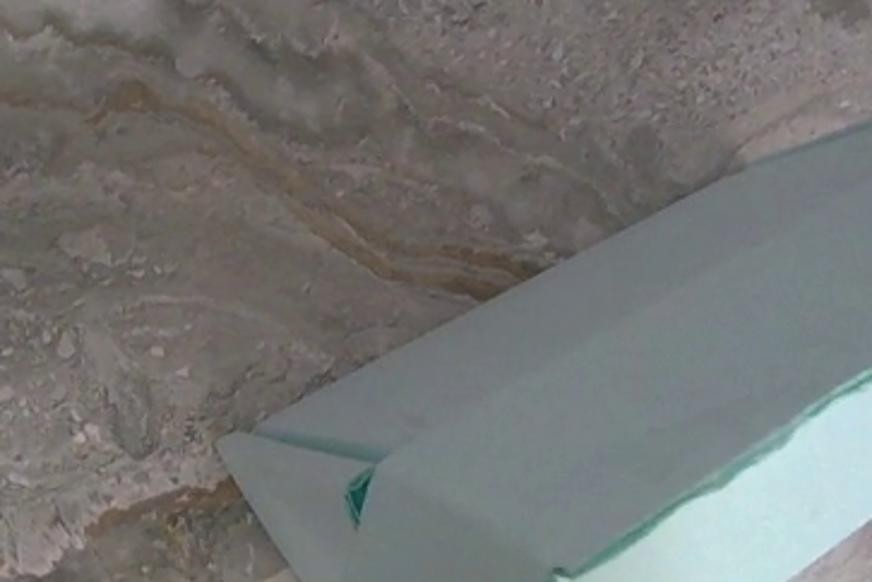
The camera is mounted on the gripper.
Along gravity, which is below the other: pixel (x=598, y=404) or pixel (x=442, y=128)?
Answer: Pixel (x=442, y=128).
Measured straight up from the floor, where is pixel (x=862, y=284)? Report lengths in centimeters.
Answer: About 12.4 cm.
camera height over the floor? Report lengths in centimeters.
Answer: About 20.8 cm.
